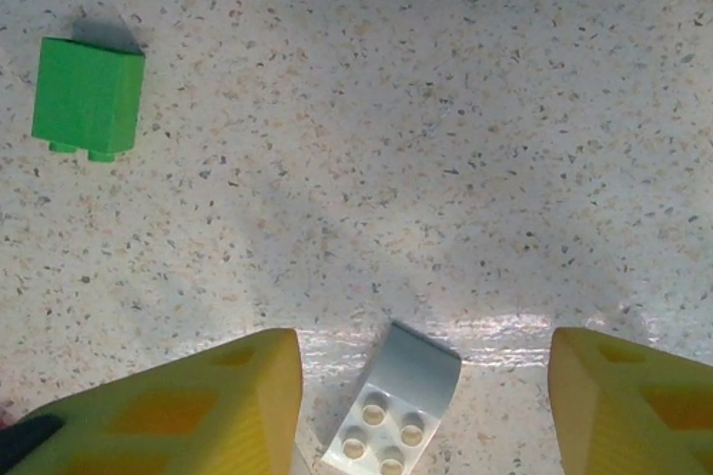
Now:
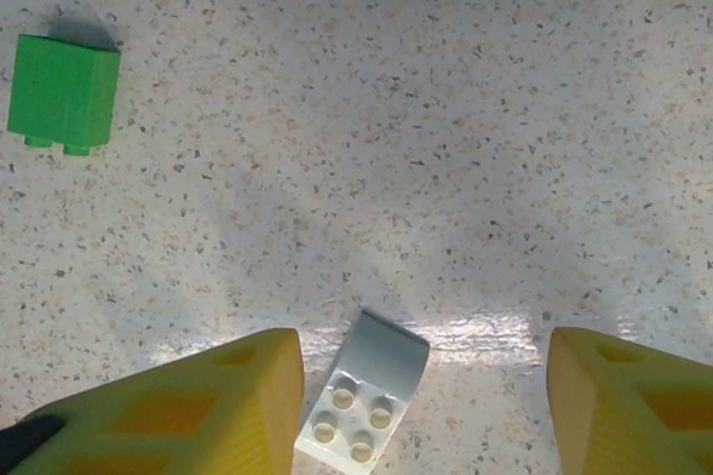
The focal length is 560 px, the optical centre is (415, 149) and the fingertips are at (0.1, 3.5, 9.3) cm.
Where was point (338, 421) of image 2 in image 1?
[368, 436]
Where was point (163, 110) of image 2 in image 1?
[188, 115]
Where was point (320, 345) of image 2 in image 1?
[348, 358]
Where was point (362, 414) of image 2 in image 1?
[393, 430]
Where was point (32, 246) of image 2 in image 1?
[57, 251]
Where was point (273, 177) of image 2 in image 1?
[301, 185]
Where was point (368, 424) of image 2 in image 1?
[399, 440]
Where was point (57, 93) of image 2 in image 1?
[82, 97]
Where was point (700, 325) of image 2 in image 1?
out of view
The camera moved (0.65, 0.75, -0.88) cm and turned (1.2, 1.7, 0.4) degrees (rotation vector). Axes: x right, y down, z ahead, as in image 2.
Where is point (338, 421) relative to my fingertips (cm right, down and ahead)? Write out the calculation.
Same point in image 1: (368, 436)
Lens distortion: small
Corrected for the turn = (368, 436) rotated by (-1.2, -1.7, -0.4) degrees = (353, 452)
Parallax in y = 452 - 421 = 31 px
Pixels from centre = 452 - 149 = 303 px
Depth = (focal length * move down - pixels from centre * move ahead) / parallax = (560 * 0.75 - 303 * (-0.88)) / 31 = (420 - (-266.64)) / 31 = 686.64 / 31 = 22.1 cm
Right of the camera = (x - centre x) * depth / focal length = (338 - 415) * 22.1 / 560 = -3.0 cm
Down from the camera = (y - centre y) * depth / focal length = (421 - 149) * 22.1 / 560 = 10.7 cm
Offset = (right, down, depth) - fingertips = (-3.0, 10.7, 22.1) - (0.1, 3.5, 9.3) = (-3.1, 7.2, 12.8) cm
Between the fingers? no
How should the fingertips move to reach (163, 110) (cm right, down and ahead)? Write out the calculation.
Same point in image 1: (188, 115)
Lens distortion: small
Corrected for the turn = (188, 115) rotated by (-1.2, -1.7, -0.4) degrees = (168, 128)
Parallax in y = 128 - 110 = 18 px
Pixels from centre = 128 - 149 = -21 px
Depth = (focal length * move down - pixels from centre * move ahead) / parallax = (560 * 0.75 - (-21) * (-0.88)) / 18 = (420 - 18.48) / 18 = 401.52 / 18 = 22.3 cm
Right of the camera = (x - centre x) * depth / focal length = (163 - 415) * 22.3 / 560 = -10.0 cm
Down from the camera = (y - centre y) * depth / focal length = (110 - 149) * 22.3 / 560 = -1.6 cm
Offset = (right, down, depth) - fingertips = (-10.0, -1.6, 22.3) - (0.1, 3.5, 9.3) = (-10.1, -5.1, 13.0) cm
Between the fingers? no
